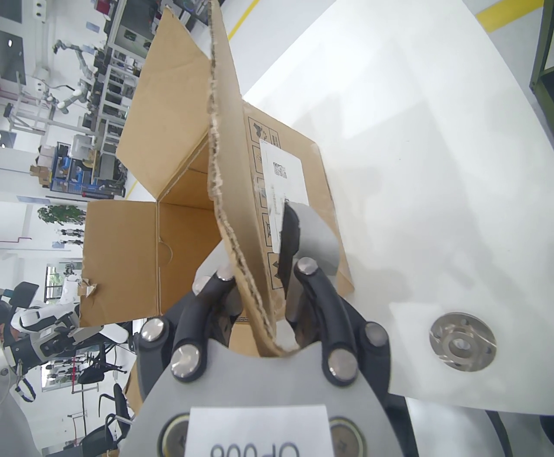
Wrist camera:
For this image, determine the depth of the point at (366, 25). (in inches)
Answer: 11.1 in or so.
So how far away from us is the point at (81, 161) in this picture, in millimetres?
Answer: The point at (81, 161) sits about 4455 mm away.
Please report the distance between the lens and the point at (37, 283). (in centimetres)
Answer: The depth is 443.6 cm.
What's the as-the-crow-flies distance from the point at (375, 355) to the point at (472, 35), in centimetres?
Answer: About 33.6 cm apart.
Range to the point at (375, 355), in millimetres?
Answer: Approximately 62 mm.
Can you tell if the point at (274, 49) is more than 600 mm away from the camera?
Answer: Yes.
